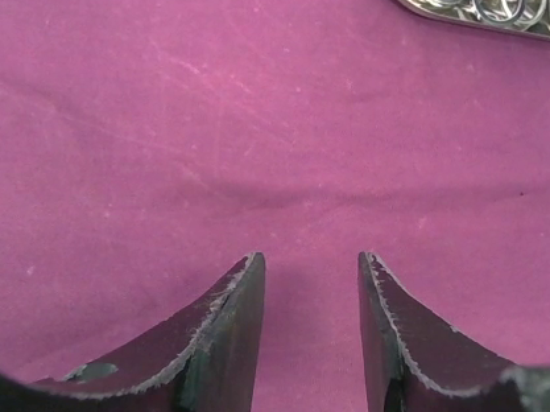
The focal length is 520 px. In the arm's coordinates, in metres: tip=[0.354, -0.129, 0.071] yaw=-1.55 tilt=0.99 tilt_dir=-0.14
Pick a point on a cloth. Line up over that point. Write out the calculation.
Cloth: pixel (172, 79)
Where the gripper would land: (283, 257)
Gap right in the picture ≈ -0.045 m
Gap up in the picture ≈ 0.068 m
Picture right, in the arm's axes = (cos(yaw), sin(yaw)) = (cos(-1.55), sin(-1.55)) = (0.021, -1.000)
Picture up, in the arm's axes = (-sin(yaw), cos(yaw)) = (1.000, 0.021)
Move = gap right × picture right + gap up × picture up = -0.045 × (0.021, -1.000) + 0.068 × (1.000, 0.021) = (0.067, 0.046) m
New position = tip + move = (0.354, -0.129) + (0.067, 0.046) = (0.421, -0.083) m
Distance to move = √(0.067² + 0.046²) = 0.081 m
Lined up before moving (within 0.02 m)? 0.081 ≥ 0.02, so no
